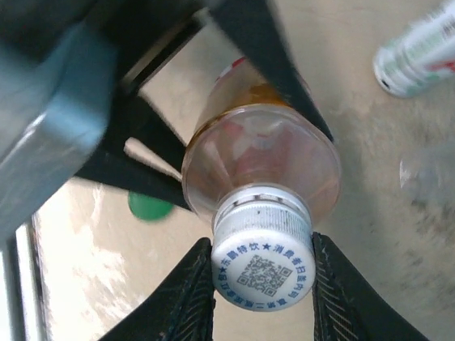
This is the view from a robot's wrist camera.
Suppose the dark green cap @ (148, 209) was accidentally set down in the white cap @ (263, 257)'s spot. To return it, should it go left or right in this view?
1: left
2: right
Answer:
1
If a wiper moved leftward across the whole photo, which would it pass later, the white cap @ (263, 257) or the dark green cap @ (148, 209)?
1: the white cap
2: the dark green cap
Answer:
2
